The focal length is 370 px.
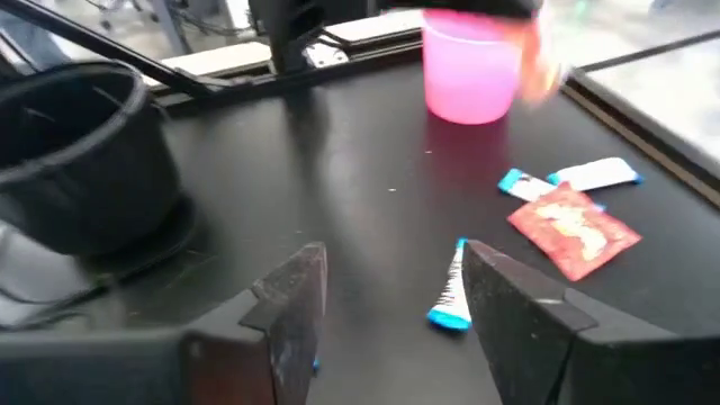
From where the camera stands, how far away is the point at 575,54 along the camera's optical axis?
222.8 centimetres

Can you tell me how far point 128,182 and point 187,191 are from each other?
104mm

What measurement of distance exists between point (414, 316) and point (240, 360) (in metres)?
0.279

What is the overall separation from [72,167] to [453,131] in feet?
1.307

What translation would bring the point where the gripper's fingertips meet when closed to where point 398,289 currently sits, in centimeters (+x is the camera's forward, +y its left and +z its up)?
(21.8, -2.5, -6.2)

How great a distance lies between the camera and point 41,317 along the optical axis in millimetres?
327

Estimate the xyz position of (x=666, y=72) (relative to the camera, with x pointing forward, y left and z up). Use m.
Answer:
(2.032, -1.728, 0.712)

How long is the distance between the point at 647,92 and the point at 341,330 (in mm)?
2329

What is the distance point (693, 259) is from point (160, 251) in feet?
1.664

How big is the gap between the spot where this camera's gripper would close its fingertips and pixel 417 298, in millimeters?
225

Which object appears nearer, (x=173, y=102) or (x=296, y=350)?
(x=296, y=350)

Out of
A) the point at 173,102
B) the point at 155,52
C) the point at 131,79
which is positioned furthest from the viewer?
the point at 155,52

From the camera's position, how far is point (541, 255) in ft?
1.115

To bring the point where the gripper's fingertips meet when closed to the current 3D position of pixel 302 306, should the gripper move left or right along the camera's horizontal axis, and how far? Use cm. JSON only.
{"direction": "left", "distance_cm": 2.3}

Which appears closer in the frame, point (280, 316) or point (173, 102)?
point (280, 316)

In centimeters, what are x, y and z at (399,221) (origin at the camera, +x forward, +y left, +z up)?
(37.9, -4.2, -2.2)

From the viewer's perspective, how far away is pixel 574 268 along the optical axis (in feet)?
1.065

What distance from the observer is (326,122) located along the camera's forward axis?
502 mm

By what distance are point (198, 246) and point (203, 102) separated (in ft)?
0.875

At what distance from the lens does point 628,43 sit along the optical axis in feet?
7.467

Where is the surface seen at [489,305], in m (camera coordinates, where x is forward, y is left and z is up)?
(0.088, -0.032, -0.026)

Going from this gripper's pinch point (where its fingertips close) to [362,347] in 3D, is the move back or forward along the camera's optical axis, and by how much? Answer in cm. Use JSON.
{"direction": "forward", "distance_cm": 18.7}

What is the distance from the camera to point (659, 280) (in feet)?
1.032

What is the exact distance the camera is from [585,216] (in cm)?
34.8

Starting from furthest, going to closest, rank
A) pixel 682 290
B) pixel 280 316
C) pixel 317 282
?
pixel 682 290, pixel 317 282, pixel 280 316

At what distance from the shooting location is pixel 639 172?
1.312 feet

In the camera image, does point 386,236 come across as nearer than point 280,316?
No
